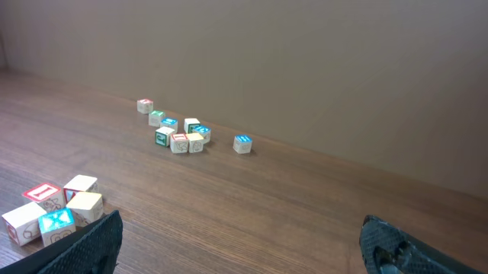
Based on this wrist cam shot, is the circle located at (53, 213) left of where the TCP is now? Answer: yes
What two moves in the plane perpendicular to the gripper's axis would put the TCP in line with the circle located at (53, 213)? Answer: You'd move 0.215 metres to the left and 0.124 metres down.
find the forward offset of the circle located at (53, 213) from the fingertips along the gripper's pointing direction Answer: Estimated 0.143 metres.
